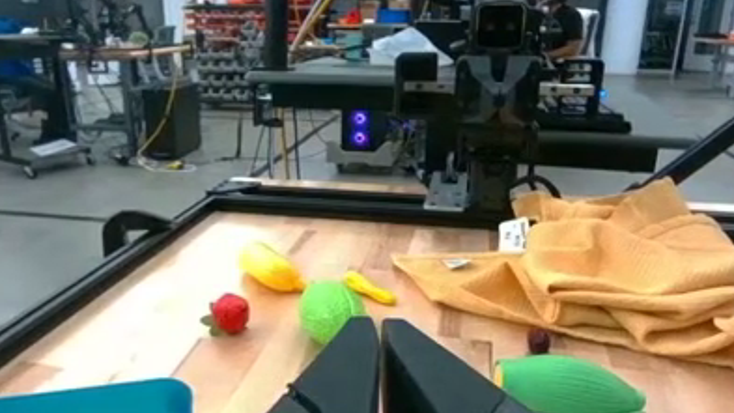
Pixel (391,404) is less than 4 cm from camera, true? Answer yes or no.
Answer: no
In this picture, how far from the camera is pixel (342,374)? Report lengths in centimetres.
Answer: 7.8 cm
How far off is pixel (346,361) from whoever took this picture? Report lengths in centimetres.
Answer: 8.3 cm
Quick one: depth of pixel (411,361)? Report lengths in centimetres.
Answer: 8.4 cm
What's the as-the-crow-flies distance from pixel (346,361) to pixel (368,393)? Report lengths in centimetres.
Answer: 1.0 cm
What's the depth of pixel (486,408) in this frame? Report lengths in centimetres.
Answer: 7.0 cm
